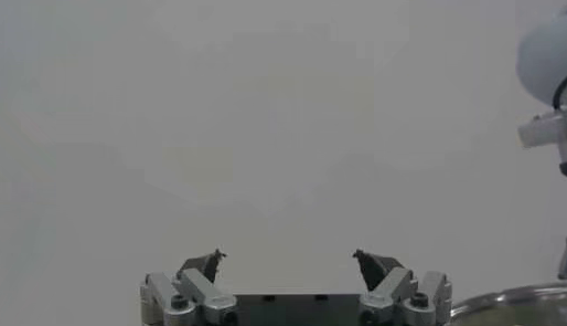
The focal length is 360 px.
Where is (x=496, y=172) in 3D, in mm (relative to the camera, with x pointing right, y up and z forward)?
(368, -18, 636)

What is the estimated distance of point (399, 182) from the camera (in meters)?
0.644

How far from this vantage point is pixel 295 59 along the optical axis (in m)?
0.658

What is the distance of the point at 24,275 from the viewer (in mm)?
670

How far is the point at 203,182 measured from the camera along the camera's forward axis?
0.662 metres

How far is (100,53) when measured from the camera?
0.664 metres

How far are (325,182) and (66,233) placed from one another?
499 millimetres

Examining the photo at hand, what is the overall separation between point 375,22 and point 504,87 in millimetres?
250

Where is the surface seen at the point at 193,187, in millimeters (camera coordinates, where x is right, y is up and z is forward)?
(-166, -45, 663)

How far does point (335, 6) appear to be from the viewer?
65.5 centimetres

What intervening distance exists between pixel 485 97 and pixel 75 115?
744 mm

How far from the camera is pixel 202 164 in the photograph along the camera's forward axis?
66.2cm

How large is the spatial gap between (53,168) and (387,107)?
24.83 inches

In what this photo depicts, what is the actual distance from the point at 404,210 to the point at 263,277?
27.9cm

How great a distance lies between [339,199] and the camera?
0.650 m

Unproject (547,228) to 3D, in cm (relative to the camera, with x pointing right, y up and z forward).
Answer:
(44.7, -11.0, 62.3)

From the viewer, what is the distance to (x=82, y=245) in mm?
668

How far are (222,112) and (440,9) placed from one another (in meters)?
0.425
